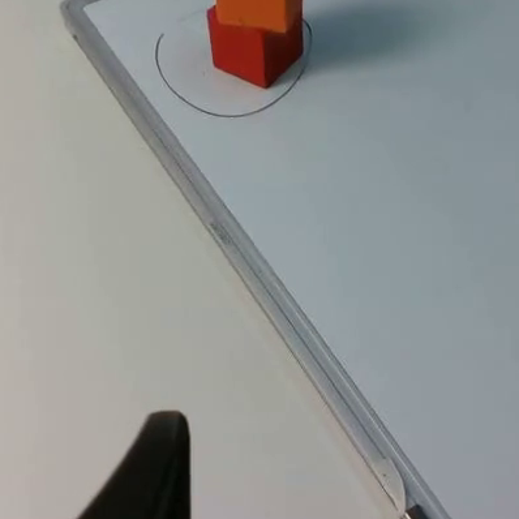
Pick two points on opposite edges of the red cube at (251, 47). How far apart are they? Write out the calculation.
Actual size ≈ 6.8 cm
Endpoints: (211, 44), (302, 52)
Apparent size = √((302 - 211)² + (52 - 44)²) = 91 px
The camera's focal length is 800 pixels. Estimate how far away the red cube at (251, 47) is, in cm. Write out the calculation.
Distance = focal length × actual size / apparent size = 800 × 6.8 / 91 = 59.8 cm
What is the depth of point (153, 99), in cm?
58.9
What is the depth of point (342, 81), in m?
0.58
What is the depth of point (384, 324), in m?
0.45
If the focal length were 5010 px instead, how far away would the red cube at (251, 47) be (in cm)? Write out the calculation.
Distance = focal length × actual size / apparent size = 5010 × 6.8 / 91 = 374.4 cm
